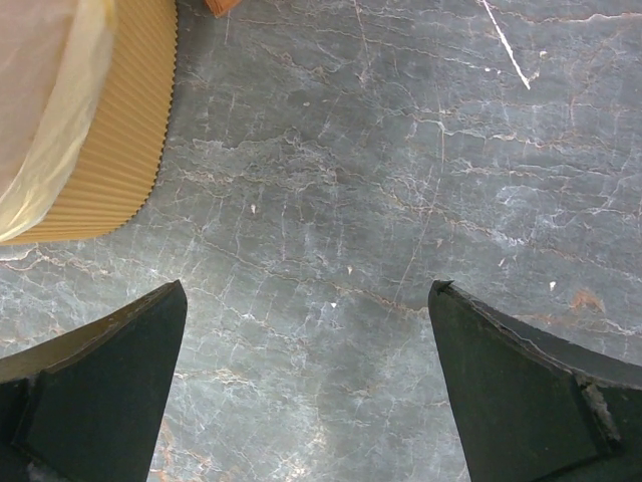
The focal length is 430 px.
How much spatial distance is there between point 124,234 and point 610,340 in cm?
31.0

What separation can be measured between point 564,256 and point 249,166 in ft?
0.66

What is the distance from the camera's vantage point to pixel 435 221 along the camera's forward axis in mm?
270

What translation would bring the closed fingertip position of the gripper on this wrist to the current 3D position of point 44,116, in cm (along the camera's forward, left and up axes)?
(0.7, 9.7, 6.3)

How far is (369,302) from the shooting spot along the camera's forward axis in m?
0.27

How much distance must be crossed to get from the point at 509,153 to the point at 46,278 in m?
0.31

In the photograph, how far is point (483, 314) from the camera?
0.356 feet

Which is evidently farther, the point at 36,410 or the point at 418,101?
the point at 418,101

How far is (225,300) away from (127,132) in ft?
0.38

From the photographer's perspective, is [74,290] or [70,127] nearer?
[70,127]

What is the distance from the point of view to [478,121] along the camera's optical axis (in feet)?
0.89

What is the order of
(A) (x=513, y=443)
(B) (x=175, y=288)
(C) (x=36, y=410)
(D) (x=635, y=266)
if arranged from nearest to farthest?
1. (C) (x=36, y=410)
2. (A) (x=513, y=443)
3. (B) (x=175, y=288)
4. (D) (x=635, y=266)

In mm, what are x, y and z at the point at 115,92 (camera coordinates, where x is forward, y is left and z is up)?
(200, 96, 69)

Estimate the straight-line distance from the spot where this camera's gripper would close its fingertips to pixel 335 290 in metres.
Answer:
0.12

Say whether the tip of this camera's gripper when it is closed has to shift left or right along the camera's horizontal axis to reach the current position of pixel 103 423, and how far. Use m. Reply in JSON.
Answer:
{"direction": "left", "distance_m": 0.041}

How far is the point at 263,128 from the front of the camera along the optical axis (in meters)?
0.28

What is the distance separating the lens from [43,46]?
0.495ft

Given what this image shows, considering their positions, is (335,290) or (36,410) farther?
(335,290)

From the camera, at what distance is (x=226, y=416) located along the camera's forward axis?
10.82 inches

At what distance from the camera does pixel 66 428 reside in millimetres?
76

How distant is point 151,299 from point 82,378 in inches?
1.64

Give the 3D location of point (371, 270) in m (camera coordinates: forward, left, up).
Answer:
(0.272, -0.031, -0.018)

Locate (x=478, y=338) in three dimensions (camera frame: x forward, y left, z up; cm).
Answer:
(10.7, -3.9, -2.4)

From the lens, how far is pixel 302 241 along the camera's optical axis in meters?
0.28

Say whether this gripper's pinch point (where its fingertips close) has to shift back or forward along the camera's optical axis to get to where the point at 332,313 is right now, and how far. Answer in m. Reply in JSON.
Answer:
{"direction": "forward", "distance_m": 0.123}

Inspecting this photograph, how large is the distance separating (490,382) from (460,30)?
9.52 inches

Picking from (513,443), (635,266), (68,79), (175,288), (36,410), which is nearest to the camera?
(36,410)
